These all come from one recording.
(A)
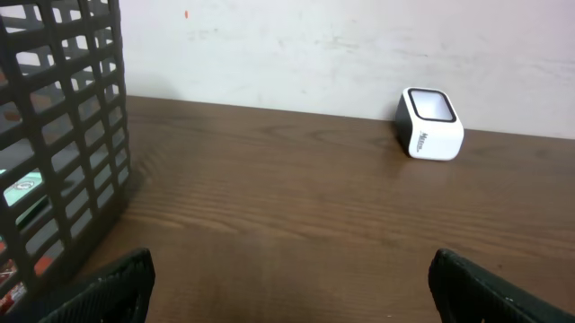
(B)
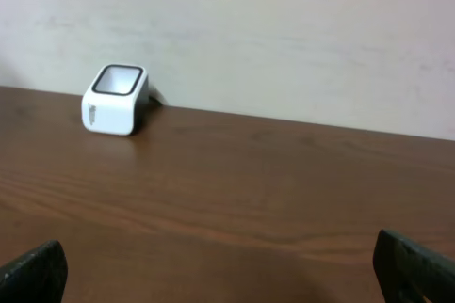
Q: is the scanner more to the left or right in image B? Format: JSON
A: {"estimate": "left"}
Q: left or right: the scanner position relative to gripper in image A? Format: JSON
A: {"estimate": "right"}
